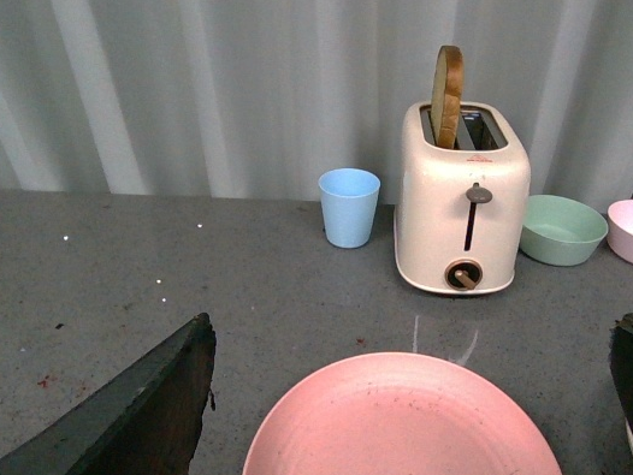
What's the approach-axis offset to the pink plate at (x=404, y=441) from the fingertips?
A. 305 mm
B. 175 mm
B.
